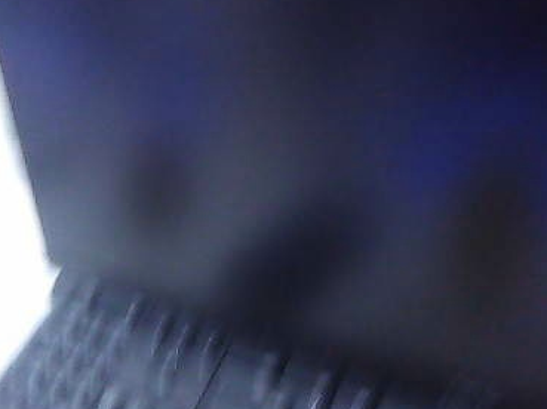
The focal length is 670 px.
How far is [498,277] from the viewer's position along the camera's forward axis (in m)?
0.297

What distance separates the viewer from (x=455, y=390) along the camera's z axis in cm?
34.3

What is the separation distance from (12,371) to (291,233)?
0.230 m

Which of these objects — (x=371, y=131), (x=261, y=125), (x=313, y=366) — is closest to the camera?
(x=371, y=131)

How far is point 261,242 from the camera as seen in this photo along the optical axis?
1.136 feet

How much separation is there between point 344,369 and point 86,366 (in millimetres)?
166

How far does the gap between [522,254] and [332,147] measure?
0.292ft

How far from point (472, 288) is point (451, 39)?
114 millimetres

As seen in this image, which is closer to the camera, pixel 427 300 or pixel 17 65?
pixel 427 300

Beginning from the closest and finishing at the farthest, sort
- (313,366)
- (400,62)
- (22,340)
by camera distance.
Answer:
(400,62)
(313,366)
(22,340)

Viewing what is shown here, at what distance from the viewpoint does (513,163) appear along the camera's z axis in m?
0.267

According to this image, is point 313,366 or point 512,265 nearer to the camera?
point 512,265

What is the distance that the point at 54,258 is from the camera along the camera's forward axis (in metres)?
0.436

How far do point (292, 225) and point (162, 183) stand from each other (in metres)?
0.076

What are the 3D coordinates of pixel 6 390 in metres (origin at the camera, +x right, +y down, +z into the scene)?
(-0.174, 0.122, 0.428)

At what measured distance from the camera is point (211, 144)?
326 mm

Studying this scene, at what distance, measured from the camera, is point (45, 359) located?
17.25 inches

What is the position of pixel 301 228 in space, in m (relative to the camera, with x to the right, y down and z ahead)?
(0.014, 0.012, 0.330)

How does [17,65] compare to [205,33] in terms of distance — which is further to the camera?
[17,65]

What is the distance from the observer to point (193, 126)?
0.324 m

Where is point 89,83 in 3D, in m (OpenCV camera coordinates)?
(-0.094, -0.062, 0.339)

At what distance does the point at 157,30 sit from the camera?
0.303 meters

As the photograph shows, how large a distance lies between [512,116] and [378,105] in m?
0.050
